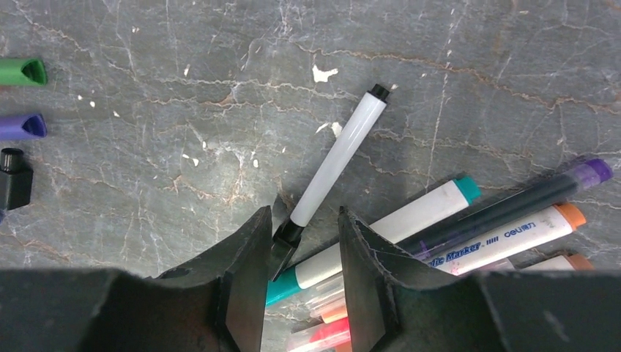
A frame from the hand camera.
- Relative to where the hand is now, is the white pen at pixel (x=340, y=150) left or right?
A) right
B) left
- A
